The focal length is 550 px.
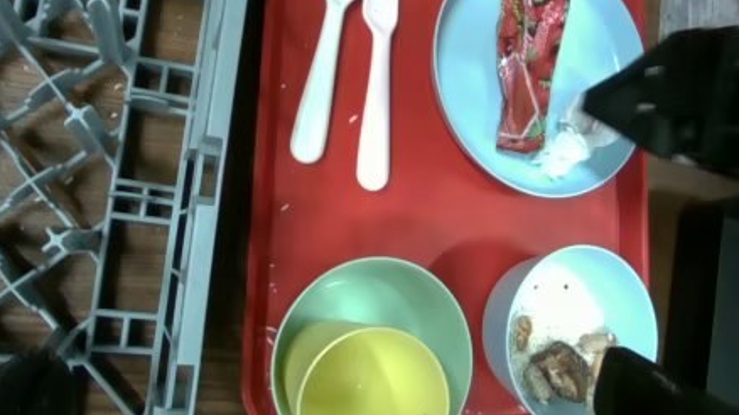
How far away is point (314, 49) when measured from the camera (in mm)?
347

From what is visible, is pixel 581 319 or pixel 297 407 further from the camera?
pixel 581 319

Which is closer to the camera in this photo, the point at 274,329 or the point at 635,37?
the point at 274,329

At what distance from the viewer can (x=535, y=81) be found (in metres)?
0.391

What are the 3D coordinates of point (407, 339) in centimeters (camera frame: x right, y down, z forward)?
(1.8, 6.5, 27.5)

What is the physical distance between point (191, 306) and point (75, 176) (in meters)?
0.129

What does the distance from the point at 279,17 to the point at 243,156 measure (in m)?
0.090

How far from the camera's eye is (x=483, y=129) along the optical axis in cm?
38.8

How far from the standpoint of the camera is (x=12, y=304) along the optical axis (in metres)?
0.279

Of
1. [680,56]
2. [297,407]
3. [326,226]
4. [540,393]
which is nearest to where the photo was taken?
[297,407]

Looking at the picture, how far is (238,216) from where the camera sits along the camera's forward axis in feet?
1.072

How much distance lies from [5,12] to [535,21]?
1.098 feet

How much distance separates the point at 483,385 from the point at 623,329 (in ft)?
0.350

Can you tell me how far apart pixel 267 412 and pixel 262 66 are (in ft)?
0.674

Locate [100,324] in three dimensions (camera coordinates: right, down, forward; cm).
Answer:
(-14.6, 6.4, 29.0)

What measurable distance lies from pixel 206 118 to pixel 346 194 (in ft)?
0.444

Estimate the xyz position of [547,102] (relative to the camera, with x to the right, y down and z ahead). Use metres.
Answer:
(0.124, -0.074, 0.389)

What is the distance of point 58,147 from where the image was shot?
0.958 ft

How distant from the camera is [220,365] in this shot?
1.051 feet

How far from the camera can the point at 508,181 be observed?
377mm

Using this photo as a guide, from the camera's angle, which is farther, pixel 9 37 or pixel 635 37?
pixel 635 37

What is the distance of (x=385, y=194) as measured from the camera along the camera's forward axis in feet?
1.188

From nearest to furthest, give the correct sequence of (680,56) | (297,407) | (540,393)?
(297,407)
(680,56)
(540,393)
